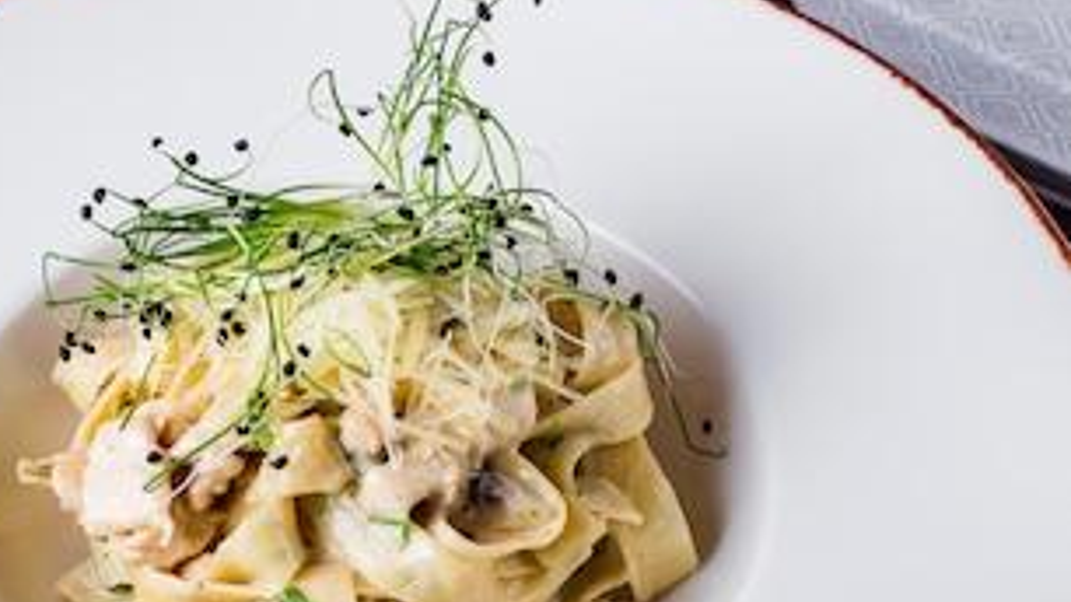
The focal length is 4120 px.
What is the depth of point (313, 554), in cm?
71.0
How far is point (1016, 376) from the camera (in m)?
0.73
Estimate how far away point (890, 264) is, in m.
0.76
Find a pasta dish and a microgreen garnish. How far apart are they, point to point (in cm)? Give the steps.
Pasta dish: pixel (365, 439), depth: about 70.8 cm
Microgreen garnish: pixel (337, 229), depth: about 73.9 cm
Difference across the image: about 3.7 cm
Depth difference = 73.9 - 70.8 = 3.1 cm
Distance = sqrt(difference across the image^2 + depth difference^2) = sqrt(3.7^2 + 3.1^2) = 4.8 cm
